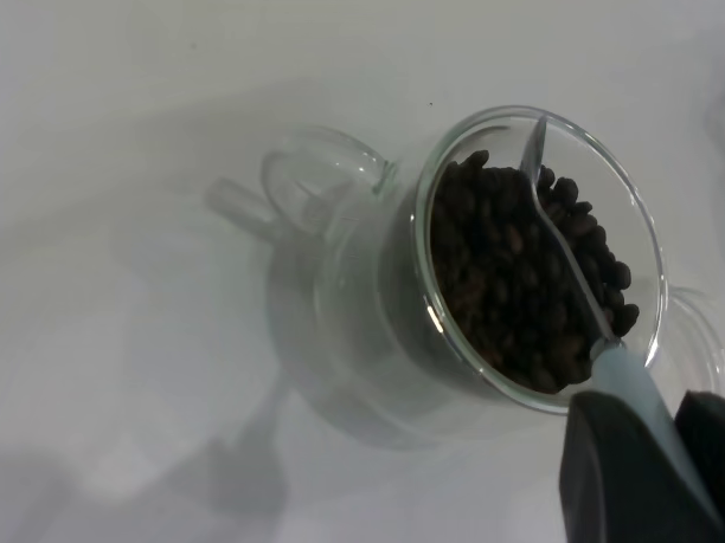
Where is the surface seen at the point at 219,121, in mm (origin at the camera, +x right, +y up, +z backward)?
(-51, 54, -263)

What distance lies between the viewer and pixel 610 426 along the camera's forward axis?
0.369 feet

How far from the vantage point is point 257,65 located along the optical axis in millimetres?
277

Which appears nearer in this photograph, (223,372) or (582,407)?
(582,407)

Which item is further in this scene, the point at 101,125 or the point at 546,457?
the point at 546,457

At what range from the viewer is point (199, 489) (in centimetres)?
22.5

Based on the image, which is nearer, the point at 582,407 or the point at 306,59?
the point at 582,407

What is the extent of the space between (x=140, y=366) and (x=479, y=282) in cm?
10.8

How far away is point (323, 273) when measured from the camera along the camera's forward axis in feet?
0.864

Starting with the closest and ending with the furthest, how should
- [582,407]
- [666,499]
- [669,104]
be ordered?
[666,499]
[582,407]
[669,104]

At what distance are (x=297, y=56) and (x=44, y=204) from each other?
4.45 inches

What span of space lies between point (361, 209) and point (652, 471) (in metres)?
0.189

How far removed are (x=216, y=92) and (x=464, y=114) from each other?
0.356 ft

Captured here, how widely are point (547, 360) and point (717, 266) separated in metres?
0.197

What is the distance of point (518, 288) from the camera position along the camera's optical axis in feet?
0.683

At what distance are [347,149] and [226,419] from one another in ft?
0.375

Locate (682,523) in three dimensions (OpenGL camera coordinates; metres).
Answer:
(0.039, -0.031, -0.088)

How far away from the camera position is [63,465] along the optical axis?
21.1 centimetres

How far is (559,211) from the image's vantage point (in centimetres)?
22.7

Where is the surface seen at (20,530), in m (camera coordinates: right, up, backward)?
(-0.094, -0.072, -0.202)

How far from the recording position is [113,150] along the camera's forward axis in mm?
243

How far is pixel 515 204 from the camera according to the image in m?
0.217

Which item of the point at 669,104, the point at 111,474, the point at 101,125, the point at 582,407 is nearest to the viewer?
the point at 582,407
